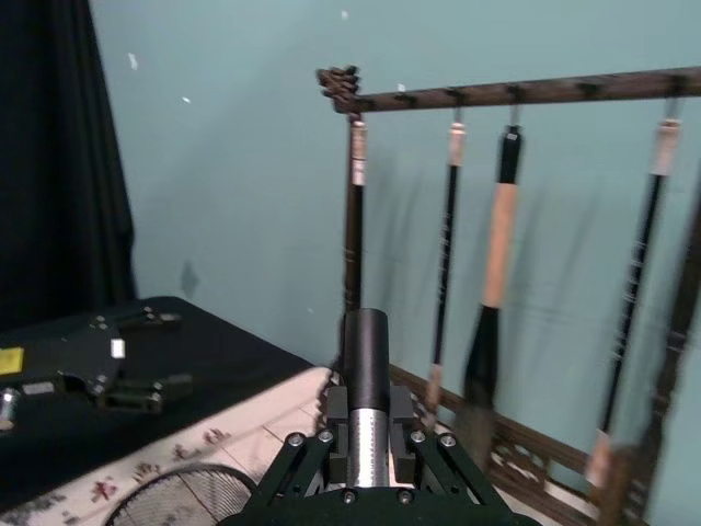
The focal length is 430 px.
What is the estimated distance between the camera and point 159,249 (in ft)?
2.793

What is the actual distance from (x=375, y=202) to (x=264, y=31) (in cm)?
27.4

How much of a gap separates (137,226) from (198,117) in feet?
1.062

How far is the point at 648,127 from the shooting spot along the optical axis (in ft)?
1.051

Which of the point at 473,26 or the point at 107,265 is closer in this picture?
the point at 473,26

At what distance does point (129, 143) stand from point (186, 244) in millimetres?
237

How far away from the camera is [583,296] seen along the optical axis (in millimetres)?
376

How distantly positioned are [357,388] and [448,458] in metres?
0.040

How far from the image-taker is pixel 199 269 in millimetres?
773

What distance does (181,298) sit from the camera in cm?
80.3

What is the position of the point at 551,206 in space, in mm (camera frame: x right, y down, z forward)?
(179, -50, 377)

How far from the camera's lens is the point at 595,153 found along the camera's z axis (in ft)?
1.135

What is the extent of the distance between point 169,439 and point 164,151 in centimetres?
51.4

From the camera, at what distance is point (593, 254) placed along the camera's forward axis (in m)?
0.364

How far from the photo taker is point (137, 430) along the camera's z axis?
0.447m

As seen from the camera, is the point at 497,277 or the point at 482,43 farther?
the point at 482,43

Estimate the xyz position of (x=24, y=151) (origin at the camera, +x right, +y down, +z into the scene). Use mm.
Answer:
(-635, -219, 839)

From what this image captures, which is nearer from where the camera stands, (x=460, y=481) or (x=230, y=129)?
(x=460, y=481)

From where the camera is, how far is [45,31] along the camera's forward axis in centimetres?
81.7

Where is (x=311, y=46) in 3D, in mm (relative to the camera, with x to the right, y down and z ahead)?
(-43, -259, 513)

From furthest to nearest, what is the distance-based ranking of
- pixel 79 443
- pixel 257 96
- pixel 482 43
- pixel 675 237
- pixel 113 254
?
pixel 113 254 > pixel 257 96 > pixel 79 443 > pixel 482 43 > pixel 675 237

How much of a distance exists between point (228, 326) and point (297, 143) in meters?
0.314

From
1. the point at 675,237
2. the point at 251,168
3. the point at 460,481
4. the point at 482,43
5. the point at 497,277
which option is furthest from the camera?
the point at 251,168
